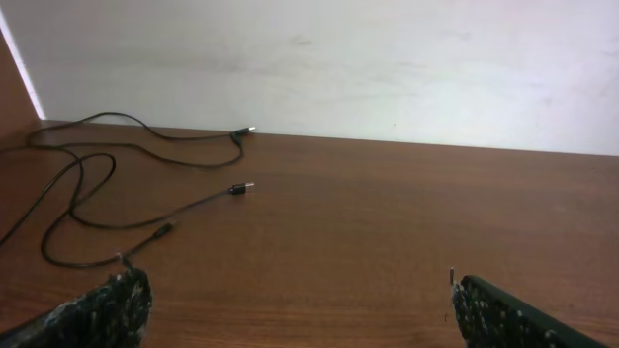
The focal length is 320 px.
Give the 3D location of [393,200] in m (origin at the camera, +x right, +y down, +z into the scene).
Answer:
(0.116, 0.036, 0.447)

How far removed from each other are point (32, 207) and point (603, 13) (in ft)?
2.839

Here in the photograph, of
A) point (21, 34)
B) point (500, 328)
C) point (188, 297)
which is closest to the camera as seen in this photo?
point (500, 328)

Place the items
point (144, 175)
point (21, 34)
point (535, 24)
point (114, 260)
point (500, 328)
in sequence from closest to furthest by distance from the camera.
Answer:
point (500, 328), point (114, 260), point (144, 175), point (535, 24), point (21, 34)

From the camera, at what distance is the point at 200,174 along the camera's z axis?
0.484 meters

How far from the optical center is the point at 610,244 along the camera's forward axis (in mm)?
386

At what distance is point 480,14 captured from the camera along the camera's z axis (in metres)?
0.512

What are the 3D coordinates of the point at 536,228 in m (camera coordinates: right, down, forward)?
(0.291, 0.070, 0.407)

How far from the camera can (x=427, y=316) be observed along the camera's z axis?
0.940 feet

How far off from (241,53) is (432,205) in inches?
15.88

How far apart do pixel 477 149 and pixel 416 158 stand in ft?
0.462

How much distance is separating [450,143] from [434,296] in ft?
1.297

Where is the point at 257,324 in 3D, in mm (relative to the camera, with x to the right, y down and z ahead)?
(-44, 128, 272)

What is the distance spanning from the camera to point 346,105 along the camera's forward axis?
59.8cm

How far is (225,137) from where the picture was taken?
23.84 inches

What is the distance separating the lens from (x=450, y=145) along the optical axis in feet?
2.043

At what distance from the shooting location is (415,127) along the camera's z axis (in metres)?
0.611

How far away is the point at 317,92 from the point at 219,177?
243 millimetres

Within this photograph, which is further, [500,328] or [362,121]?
[362,121]

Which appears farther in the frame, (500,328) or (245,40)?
(245,40)

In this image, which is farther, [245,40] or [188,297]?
[245,40]

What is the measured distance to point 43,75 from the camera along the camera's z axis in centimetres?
60.2

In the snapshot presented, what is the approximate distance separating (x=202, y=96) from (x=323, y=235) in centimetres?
38.6
